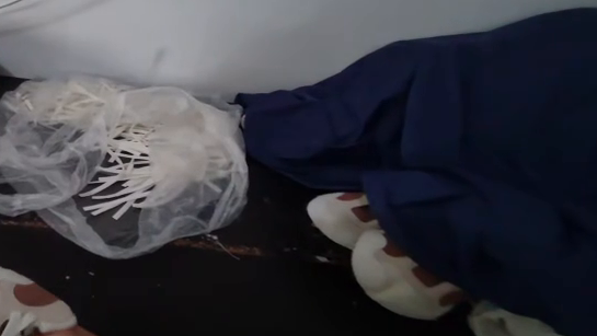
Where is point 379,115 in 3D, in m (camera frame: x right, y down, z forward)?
(0.095, -0.094, 0.580)

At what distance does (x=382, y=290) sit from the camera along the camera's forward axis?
461 mm

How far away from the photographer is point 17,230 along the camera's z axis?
0.294m

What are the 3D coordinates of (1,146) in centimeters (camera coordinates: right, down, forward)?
(-32.5, -2.4, 32.5)

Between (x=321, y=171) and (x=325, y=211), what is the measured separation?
0.275ft

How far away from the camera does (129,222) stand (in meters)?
0.375

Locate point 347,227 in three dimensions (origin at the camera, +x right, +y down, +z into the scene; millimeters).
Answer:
(48, 92, 524)

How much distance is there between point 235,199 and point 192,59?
14.02 inches

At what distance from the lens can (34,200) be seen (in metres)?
0.317

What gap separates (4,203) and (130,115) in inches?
9.33

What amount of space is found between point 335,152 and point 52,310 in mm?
459

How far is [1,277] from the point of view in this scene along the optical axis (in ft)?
0.645

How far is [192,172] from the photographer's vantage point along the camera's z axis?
1.519 ft

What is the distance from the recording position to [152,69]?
0.579 m

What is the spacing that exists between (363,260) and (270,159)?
0.208 metres

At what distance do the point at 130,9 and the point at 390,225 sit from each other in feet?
1.630

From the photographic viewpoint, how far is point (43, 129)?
396mm

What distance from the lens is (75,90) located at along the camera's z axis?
455 millimetres
